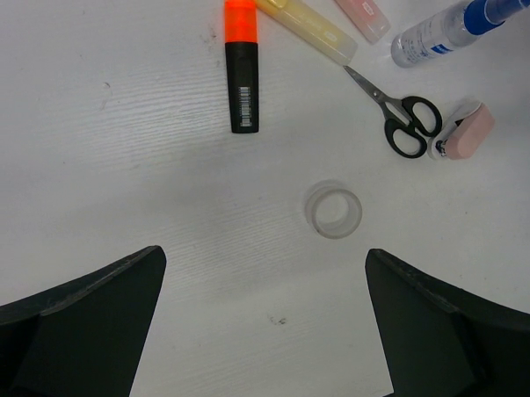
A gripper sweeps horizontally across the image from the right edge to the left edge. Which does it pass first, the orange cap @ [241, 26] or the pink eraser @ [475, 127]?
the pink eraser

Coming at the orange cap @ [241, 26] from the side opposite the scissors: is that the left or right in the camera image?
left

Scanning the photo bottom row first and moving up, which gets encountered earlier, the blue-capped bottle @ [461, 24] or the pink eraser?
the pink eraser

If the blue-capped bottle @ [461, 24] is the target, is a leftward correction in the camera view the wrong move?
yes

